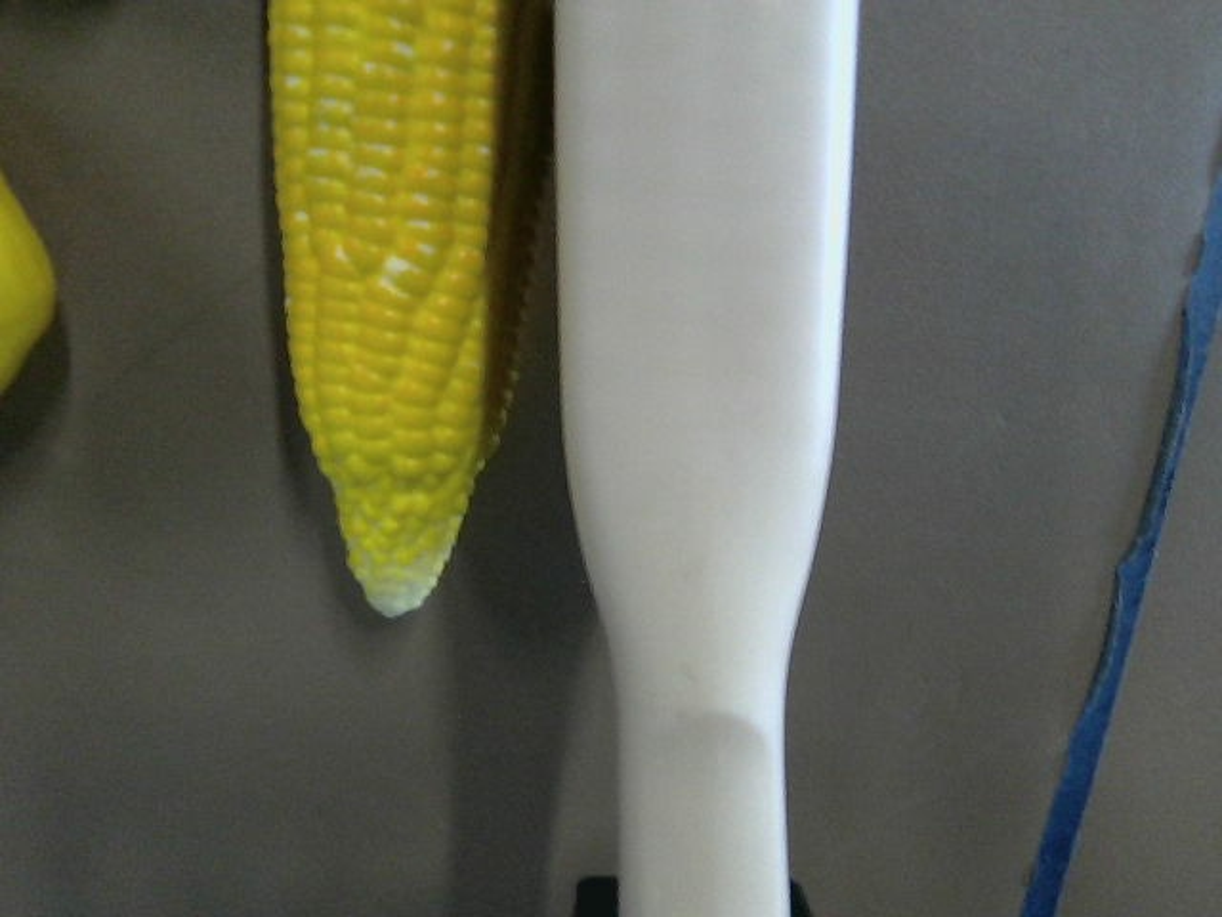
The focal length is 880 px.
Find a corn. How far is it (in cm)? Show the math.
Position in the image: (401, 195)
Edges: (287, 307), (518, 307)
Span in pixels = 518 - 287 = 231 px
True span ≈ 4.0 cm
Depth = focal length × true span / span in pixels = 880 × 4.0 / 231 = 15.2 cm
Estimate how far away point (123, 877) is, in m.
0.21
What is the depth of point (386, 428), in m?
0.15
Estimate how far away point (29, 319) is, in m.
0.16
